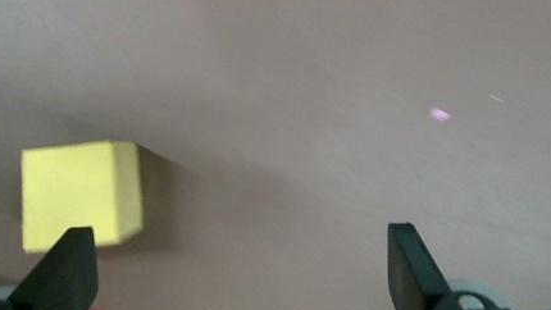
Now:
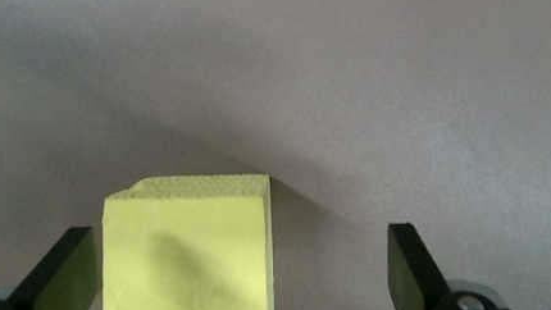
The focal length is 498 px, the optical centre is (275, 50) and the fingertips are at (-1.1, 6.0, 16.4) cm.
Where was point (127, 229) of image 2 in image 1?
[36, 167]
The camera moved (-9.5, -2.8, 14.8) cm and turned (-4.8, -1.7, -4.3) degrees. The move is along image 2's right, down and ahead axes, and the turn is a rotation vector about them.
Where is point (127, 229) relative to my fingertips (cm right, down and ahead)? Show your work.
Same point in image 1: (36, 167)
Lens distortion: small
Corrected for the turn = (36, 167) rotated by (4.8, 1.7, 4.3) degrees = (51, 105)
Shift in y = 105 - 229 = -124 px
Pixels from centre = 105 - 50 = 55 px
Depth = (focal length * move down - pixels from centre * move ahead) / shift = (498 * (-2.8) - 55 * 14.8) / (-124) = (-1394.4 - 814) / (-124) = -2208.4 / (-124) = 17.8 cm
Right of the camera = (x - centre x) * depth / focal length = (127 - 275) * 17.8 / 498 = -5.3 cm
Down from the camera = (y - centre y) * depth / focal length = (229 - 50) * 17.8 / 498 = 6.4 cm
Offset = (right, down, depth) - fingertips = (-5.3, 6.4, 17.8) - (-1.1, 6.0, 16.4) = (-4.2, 0.4, 1.4) cm
Between the fingers? maybe
